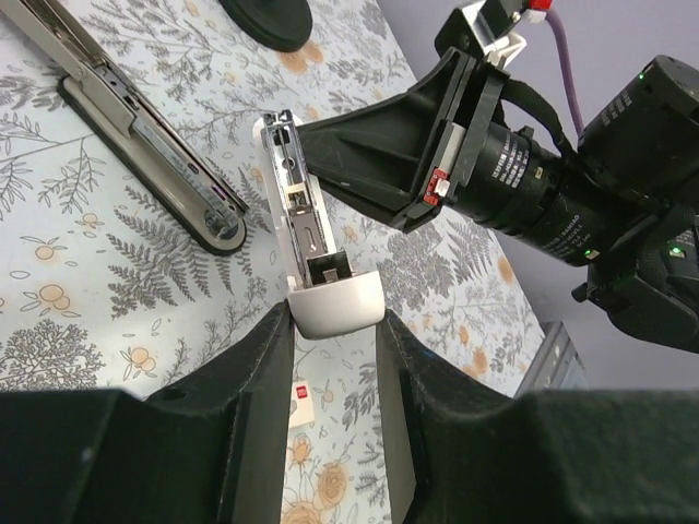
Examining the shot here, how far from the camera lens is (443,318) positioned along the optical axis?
1.590ft

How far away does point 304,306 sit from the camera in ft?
0.41

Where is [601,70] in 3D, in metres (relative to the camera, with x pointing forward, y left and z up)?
(0.529, -0.326, 0.245)

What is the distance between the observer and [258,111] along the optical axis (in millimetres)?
389

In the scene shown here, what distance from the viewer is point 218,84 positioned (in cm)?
36.9

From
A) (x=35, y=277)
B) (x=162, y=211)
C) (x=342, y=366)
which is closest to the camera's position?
(x=35, y=277)

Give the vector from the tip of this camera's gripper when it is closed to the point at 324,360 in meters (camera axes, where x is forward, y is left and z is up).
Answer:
(0.202, 0.012, -0.060)

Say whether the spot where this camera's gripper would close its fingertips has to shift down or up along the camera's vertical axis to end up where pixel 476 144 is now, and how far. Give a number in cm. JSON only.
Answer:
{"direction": "up", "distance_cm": 8.2}

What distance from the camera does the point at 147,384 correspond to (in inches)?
10.11

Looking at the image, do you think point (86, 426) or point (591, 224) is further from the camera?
point (591, 224)

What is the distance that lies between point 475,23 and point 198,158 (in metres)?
0.20

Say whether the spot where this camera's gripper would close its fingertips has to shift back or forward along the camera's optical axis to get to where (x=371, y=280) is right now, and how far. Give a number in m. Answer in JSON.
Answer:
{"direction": "back", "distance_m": 0.022}

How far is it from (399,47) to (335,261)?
0.61 m

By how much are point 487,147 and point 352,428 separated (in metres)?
0.24

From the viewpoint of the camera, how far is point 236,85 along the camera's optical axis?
0.38 metres

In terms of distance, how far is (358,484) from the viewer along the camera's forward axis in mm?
334

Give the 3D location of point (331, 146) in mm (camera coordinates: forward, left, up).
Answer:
(236, 5, 66)

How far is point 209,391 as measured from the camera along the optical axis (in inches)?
3.01

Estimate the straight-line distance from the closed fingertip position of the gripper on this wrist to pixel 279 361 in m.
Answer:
0.06

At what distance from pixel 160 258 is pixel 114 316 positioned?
1.92 inches

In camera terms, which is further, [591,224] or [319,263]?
[591,224]

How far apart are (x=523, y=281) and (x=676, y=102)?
20.66 inches

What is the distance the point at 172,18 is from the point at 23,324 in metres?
0.27

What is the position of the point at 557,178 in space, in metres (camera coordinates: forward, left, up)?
(0.246, -0.125, 0.051)

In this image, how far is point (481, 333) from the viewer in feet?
1.73

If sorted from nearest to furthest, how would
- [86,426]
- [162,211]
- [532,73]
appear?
[86,426] < [162,211] < [532,73]

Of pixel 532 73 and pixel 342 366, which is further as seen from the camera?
pixel 532 73
